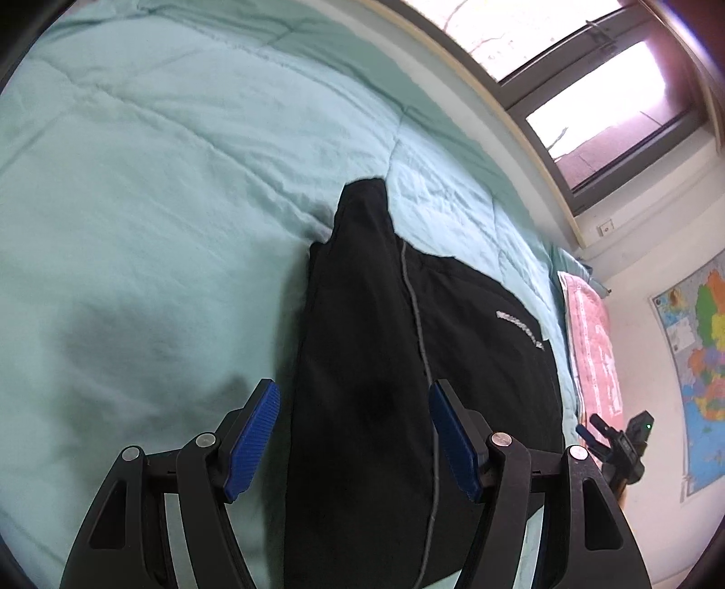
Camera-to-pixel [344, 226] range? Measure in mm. about 173 millimetres
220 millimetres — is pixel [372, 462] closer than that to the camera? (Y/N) Y
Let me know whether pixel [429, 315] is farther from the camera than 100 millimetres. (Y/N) Y
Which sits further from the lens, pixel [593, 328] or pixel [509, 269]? pixel [593, 328]
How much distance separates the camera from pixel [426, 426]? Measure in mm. about 128 millimetres
